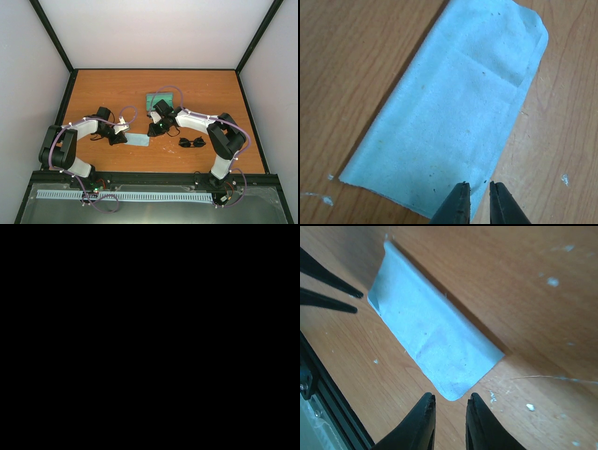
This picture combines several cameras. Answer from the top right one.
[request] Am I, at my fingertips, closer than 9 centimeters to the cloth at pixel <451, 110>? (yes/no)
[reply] Yes.
